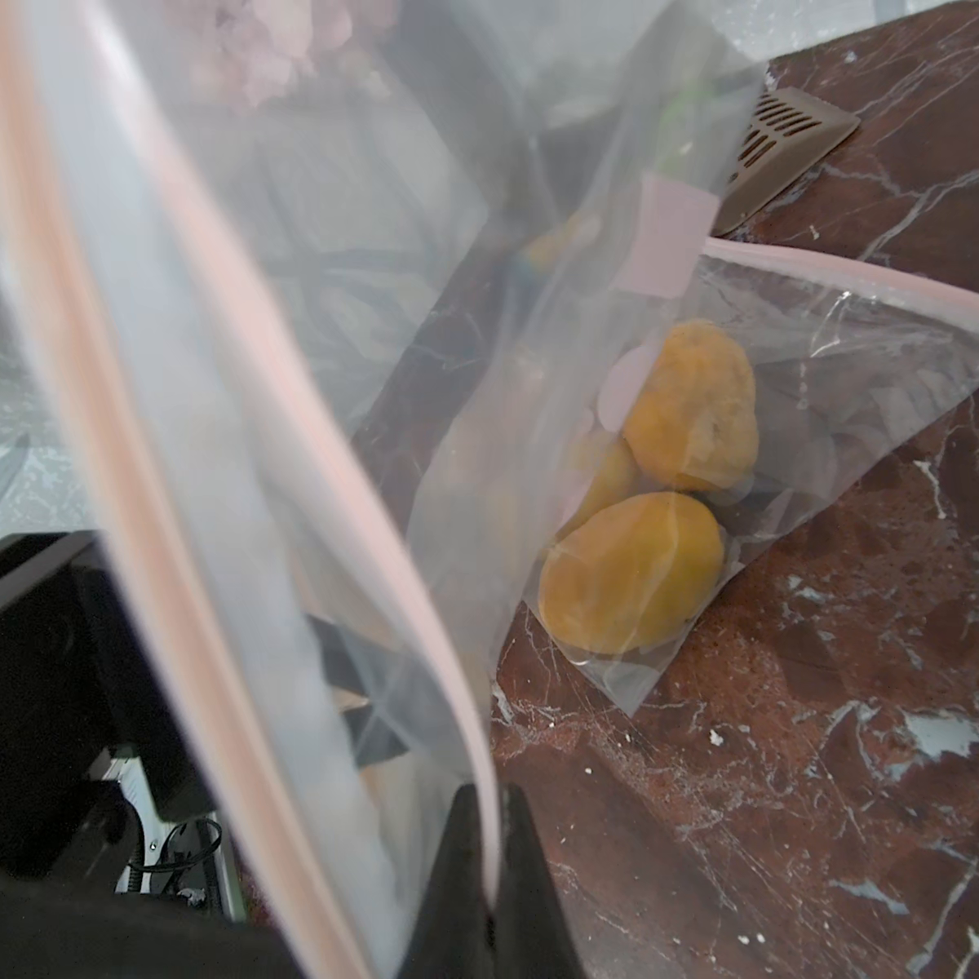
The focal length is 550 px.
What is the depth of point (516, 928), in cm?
6.4
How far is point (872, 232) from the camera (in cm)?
29.6
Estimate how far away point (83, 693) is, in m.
0.12
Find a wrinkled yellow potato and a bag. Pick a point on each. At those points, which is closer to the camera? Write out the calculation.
Wrinkled yellow potato: at (630, 573), depth ≈ 23.9 cm
Bag: at (804, 314), depth ≈ 28.7 cm
Compare the depths: 23.9 < 28.7
Closer to the camera: wrinkled yellow potato
